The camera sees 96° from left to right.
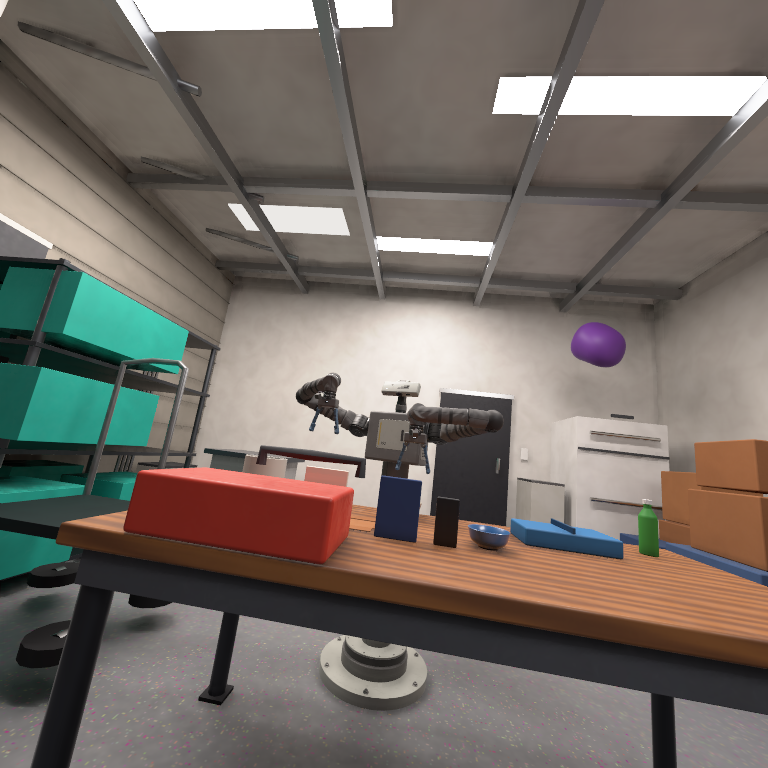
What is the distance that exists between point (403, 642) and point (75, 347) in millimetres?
3011

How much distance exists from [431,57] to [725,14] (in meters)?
1.80

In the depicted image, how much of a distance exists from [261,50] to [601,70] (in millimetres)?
2524

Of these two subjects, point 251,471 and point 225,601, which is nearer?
point 225,601

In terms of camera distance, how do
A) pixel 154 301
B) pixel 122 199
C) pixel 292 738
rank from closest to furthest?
1. pixel 292 738
2. pixel 122 199
3. pixel 154 301

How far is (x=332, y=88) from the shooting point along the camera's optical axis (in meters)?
2.57

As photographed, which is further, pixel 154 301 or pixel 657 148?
pixel 154 301

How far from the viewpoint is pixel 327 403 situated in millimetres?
1691

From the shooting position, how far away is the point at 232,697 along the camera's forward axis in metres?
1.43

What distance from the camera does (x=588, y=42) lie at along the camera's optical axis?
2.31 m

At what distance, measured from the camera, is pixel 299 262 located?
5.57 meters

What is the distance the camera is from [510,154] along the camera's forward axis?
320.1 centimetres

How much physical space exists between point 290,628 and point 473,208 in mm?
4267

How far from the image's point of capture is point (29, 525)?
1453 millimetres

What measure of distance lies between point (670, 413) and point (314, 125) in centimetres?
579.0

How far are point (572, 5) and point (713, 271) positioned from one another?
390.6 centimetres

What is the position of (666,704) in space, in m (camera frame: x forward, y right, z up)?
(1.257, 1.042, -1.182)

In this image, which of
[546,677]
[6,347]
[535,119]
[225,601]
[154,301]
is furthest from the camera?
[154,301]

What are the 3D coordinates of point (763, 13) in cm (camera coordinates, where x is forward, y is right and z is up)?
(207.0, 230.4, 225.0)

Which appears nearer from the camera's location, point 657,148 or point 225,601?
point 225,601

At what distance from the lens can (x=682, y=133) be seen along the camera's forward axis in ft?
9.26

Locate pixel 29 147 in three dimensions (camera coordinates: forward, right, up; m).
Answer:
(3.018, -3.139, 2.094)

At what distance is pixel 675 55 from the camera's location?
2.32 metres
